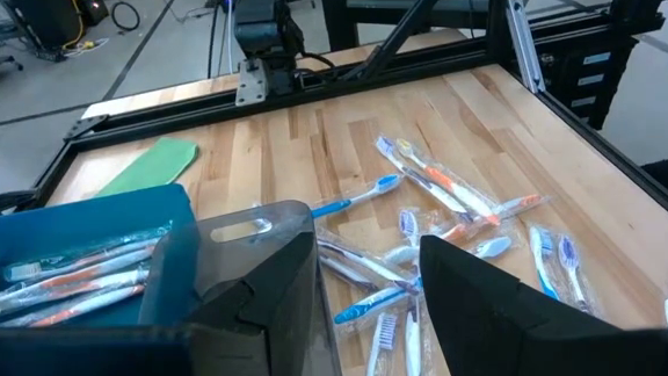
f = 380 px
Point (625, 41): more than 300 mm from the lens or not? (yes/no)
yes
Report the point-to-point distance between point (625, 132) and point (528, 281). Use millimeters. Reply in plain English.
The direct distance between point (625, 132) and point (528, 281) works out to 1755 mm.
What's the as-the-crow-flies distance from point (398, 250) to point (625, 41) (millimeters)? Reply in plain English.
The direct distance between point (398, 250) and point (625, 41) works out to 585 mm.
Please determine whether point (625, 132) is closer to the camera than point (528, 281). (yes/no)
no
